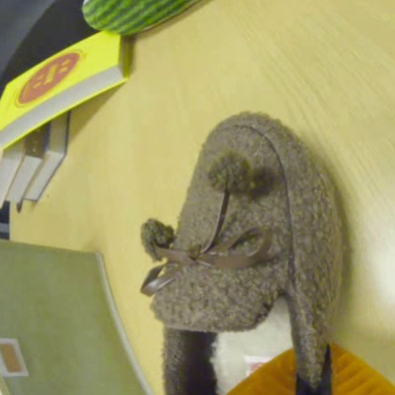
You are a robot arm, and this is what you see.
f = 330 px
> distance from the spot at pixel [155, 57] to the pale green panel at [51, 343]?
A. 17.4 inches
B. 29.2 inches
A.
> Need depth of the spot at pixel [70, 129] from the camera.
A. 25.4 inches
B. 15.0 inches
A.
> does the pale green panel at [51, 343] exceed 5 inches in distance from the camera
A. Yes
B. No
A.
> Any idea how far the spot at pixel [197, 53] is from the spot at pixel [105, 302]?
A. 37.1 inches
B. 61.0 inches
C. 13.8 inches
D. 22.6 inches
C.
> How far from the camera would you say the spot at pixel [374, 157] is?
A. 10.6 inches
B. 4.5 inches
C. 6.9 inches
C.
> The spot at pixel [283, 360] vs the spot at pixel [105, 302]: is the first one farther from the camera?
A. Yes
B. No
B.
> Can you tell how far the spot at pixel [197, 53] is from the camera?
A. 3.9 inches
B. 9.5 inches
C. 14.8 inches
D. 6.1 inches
C.
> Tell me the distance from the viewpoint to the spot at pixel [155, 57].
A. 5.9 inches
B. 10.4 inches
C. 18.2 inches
C.
